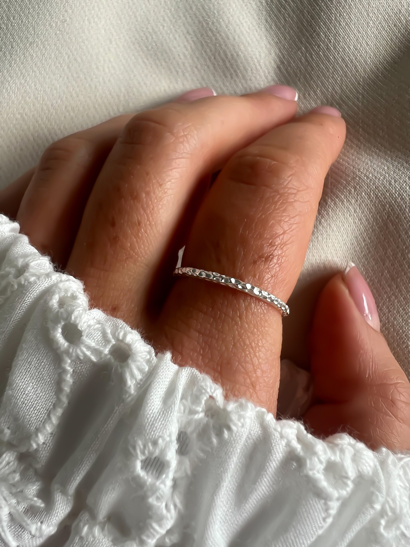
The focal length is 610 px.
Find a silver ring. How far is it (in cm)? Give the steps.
Location: (235, 285)
Endpoints: (176, 268), (288, 308)
Size in pixels = √((288 − 176)² + (308 − 268)²) = 119 px
True size ≈ 2.0 cm
Distance from the camera = focal length × true size ÷ size in pixels = 610 × 2.0 ÷ 119 = 10.3 cm
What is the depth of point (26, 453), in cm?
8.6
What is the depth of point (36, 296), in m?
0.090
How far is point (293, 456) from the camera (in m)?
0.085
